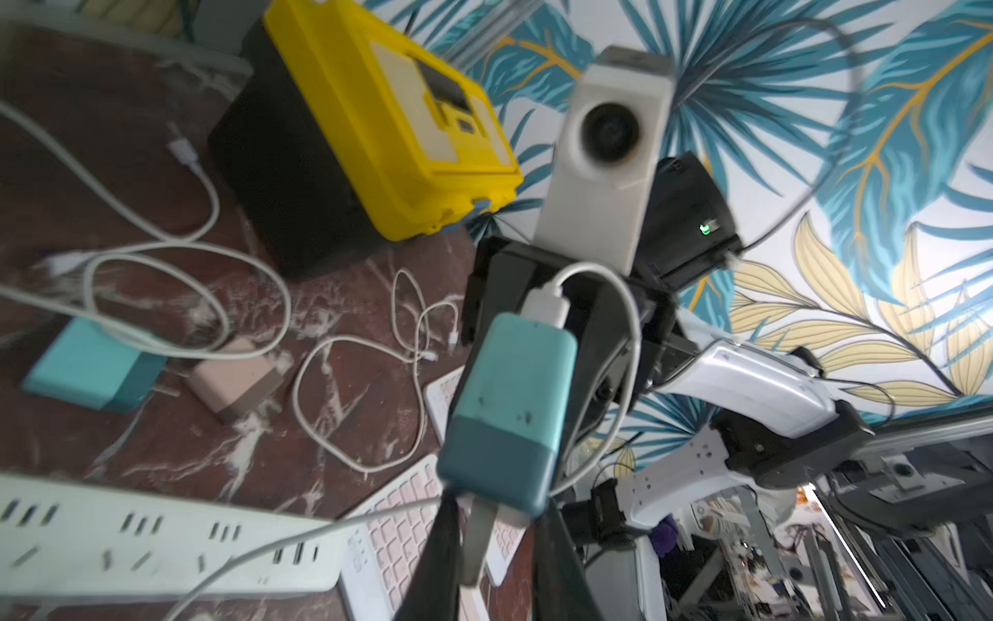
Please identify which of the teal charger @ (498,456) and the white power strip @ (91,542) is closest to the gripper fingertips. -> the teal charger
